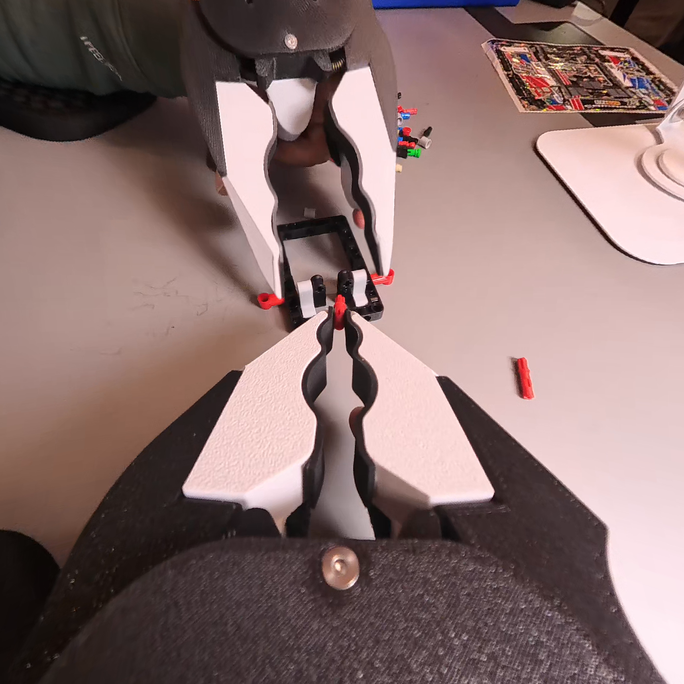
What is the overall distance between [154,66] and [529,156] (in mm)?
315

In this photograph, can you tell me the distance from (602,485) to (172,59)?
375 millimetres

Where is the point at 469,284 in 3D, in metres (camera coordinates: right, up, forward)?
(0.085, 0.039, 0.215)

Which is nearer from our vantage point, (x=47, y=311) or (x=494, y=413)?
(x=494, y=413)

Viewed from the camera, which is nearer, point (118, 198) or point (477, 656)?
point (477, 656)

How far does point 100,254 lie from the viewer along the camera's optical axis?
217 mm

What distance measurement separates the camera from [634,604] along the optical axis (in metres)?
0.133

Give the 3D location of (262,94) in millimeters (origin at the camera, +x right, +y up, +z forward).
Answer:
(-42, 132, 171)

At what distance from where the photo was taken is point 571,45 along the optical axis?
16.41 inches

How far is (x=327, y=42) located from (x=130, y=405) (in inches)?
8.02

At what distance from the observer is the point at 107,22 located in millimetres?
226

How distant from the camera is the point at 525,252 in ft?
0.758

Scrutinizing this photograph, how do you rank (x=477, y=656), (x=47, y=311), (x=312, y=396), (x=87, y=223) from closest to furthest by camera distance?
(x=477, y=656) → (x=312, y=396) → (x=47, y=311) → (x=87, y=223)

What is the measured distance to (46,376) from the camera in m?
0.174

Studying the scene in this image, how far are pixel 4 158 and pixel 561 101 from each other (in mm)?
529

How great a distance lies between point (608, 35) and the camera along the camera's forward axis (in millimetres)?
437

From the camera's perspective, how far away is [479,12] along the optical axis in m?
0.467

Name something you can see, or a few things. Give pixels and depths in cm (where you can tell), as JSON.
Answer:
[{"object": "red pin", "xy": [339, 311]}, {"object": "instruction sheet", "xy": [576, 75], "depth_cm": 37.3}]
